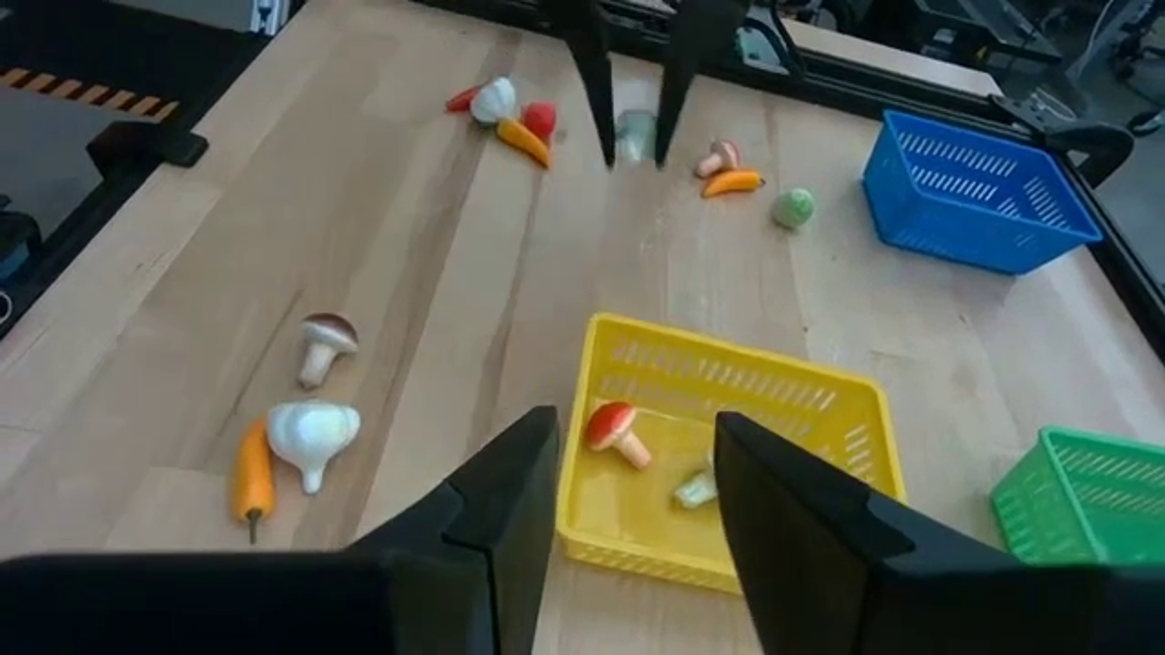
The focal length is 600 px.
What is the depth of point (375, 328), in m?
0.322
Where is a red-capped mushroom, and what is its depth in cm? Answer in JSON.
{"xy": [608, 428], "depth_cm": 28.5}
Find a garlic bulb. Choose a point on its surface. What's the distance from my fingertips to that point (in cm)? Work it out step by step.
Where the fingertips would meet: at (643, 433), depth ≈ 10.9 cm
Garlic bulb: at (496, 100), depth ≈ 43.6 cm
Ahead = object depth - fingertip depth = 43.6 - 10.9 = 32.7 cm
Right of the fingertips ≈ -7.7 cm
Down from the fingertips ≈ -18.9 cm
Total distance = √(ahead² + right² + down²) = √(32.7² + (-7.7)² + (-18.9)²) = 38.5 cm
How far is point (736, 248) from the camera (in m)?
0.425
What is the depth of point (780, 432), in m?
0.323
